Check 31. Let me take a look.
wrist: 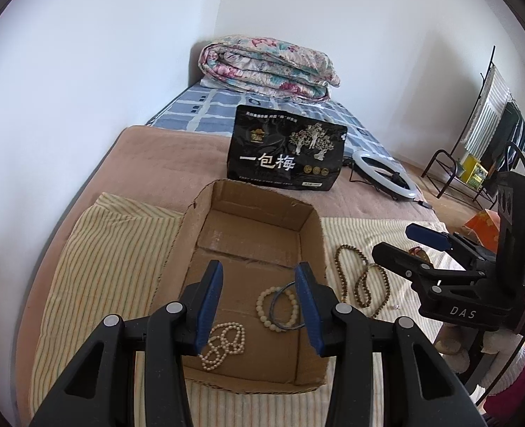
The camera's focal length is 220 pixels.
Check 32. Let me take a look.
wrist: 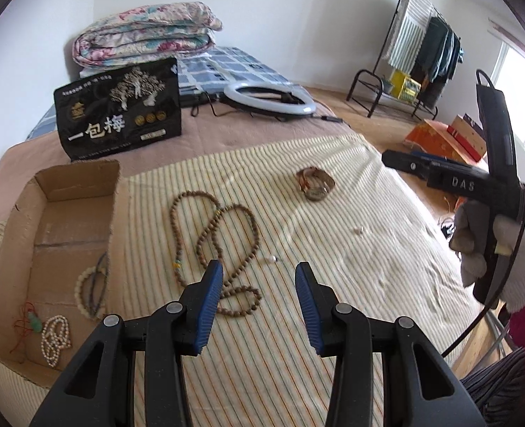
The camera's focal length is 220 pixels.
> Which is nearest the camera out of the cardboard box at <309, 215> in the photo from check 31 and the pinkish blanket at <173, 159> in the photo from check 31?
cardboard box
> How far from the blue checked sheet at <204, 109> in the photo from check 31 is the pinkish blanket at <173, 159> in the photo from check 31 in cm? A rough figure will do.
40
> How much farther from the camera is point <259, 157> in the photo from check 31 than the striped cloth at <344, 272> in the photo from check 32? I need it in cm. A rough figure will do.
14
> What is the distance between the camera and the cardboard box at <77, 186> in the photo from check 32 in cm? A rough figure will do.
22
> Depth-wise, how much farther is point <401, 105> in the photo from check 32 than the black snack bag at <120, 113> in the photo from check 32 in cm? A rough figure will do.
187
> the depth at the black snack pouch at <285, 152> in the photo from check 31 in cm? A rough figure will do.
41
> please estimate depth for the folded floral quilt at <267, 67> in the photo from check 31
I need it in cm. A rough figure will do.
92
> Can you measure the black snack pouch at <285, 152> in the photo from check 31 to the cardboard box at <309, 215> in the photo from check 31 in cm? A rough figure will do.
15
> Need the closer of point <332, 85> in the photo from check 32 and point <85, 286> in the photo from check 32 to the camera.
point <85, 286> in the photo from check 32
